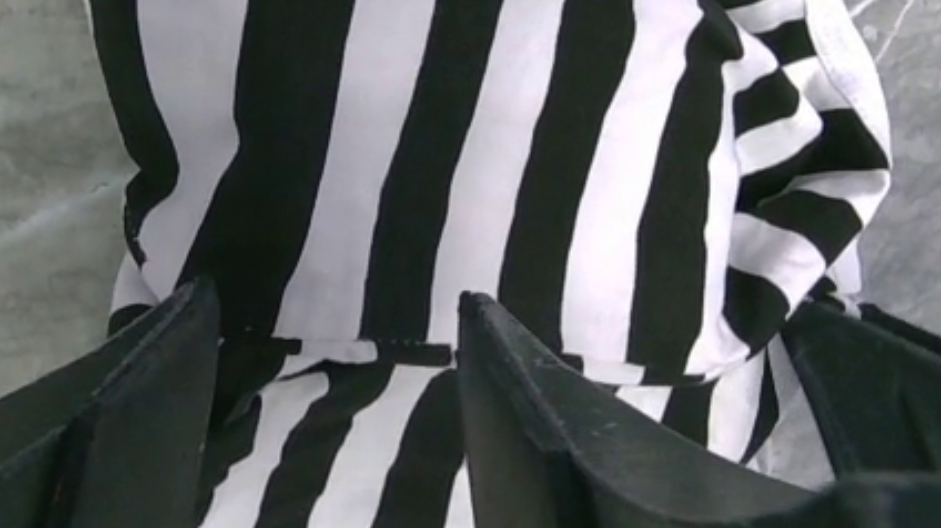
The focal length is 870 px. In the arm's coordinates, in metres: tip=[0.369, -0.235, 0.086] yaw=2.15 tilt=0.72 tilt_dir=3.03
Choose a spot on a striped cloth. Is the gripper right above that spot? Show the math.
Striped cloth: at (420, 69)
Spot straight below the gripper: (302, 277)
Gap right in the image: about 0.027 m
Gap up in the image: about 0.036 m
Image right, in the arm's axes = (cos(yaw), sin(yaw)) = (cos(2.15), sin(2.15)) = (-0.547, 0.837)
Image up, in the arm's axes = (-sin(yaw), cos(yaw)) = (-0.837, -0.547)
Move = gap right * image right + gap up * image up = 0.027 * (-0.547, 0.837) + 0.036 * (-0.837, -0.547) = (-0.045, 0.003) m
Goal = tip + move = (0.369, -0.235) + (-0.045, 0.003) = (0.324, -0.232) m
Length of the move = sqrt((-0.045)^2 + 0.003^2) = 0.045 m
Lined up (within 0.02 m)? 0.045 >= 0.02, so no
